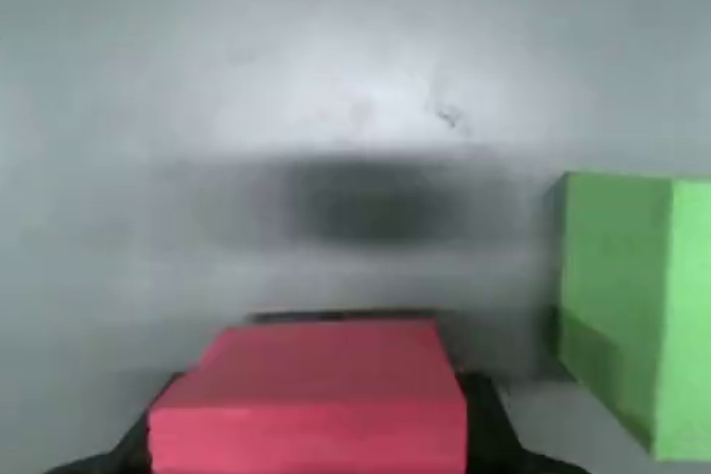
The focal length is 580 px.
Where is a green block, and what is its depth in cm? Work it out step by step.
Location: (699, 295)
Edge pixels: (696, 460), (708, 182)
Apparent size = sqrt((708 - 696)^2 + (460 - 182)^2) = 278 px
True size ≈ 6.0 cm
Depth = focal length * true size / apparent size = 580 * 6.0 / 278 = 12.5 cm
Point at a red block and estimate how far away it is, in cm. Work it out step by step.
Location: (317, 436)
Edge pixels: (150, 440), (465, 440)
Apparent size = 465 - 150 = 315 px
True size ≈ 5.8 cm
Depth = focal length * true size / apparent size = 580 * 5.8 / 315 = 10.7 cm
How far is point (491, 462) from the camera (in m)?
0.10
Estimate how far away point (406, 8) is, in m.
0.18
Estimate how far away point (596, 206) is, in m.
0.16
